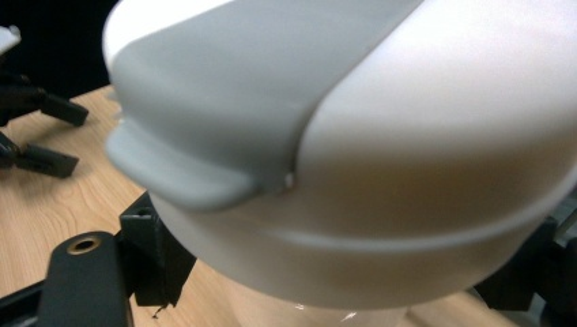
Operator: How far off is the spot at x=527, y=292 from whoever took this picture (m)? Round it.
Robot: 0.07 m.
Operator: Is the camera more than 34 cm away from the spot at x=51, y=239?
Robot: No
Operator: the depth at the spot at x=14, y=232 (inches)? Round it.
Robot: Close to 9 in.
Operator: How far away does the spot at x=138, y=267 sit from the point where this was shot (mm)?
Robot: Somewhere near 74 mm.
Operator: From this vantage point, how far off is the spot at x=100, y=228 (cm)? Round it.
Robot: The depth is 24 cm.
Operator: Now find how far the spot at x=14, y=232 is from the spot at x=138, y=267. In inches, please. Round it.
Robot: It's about 10 in.
